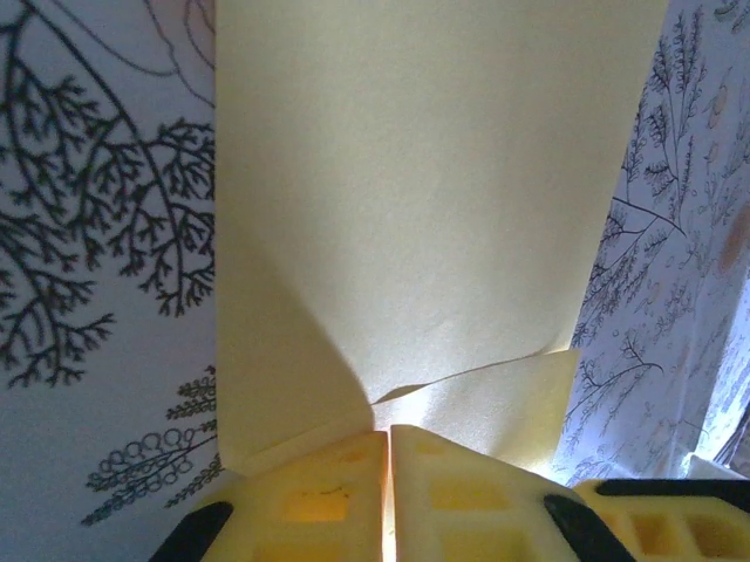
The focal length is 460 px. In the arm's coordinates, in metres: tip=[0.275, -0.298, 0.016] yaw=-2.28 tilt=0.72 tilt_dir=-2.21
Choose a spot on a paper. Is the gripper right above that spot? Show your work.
Paper: pixel (410, 176)
Where the gripper would land: (384, 446)
Error right in the picture ≈ 0.005 m
Error up in the picture ≈ 0.054 m
Picture right, in the arm's axes = (cos(yaw), sin(yaw)) = (cos(-2.28), sin(-2.28)) = (-0.651, -0.759)
Picture up, in the arm's axes = (-sin(yaw), cos(yaw)) = (0.759, -0.651)
Move = error right × picture right + error up × picture up = 0.005 × (-0.651, -0.759) + 0.054 × (0.759, -0.651) = (0.038, -0.039) m
Goal = tip + move = (0.275, -0.298) + (0.038, -0.039) = (0.313, -0.337) m
Distance to move = √(0.038² + (-0.039)²) = 0.054 m
Lined up (within 0.02 m)? 0.054 ≥ 0.02, so no
